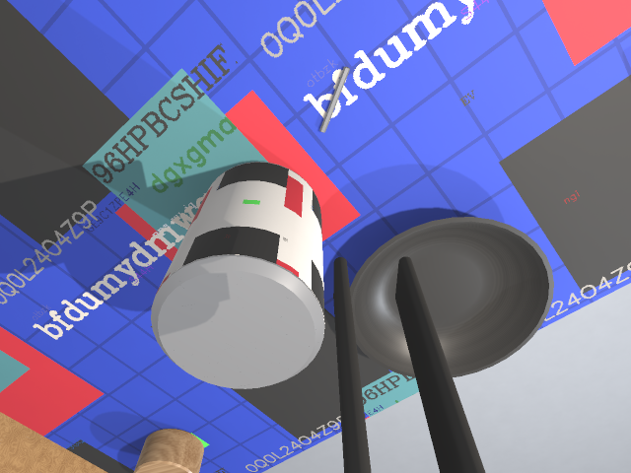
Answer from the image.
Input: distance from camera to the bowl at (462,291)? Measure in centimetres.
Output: 30.8cm
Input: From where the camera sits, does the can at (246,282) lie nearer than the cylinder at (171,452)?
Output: yes
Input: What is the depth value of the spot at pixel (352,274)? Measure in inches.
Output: 12.0in
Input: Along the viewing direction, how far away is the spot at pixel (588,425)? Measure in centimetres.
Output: 166.0cm
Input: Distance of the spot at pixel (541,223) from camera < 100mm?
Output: no
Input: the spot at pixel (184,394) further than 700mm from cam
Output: no
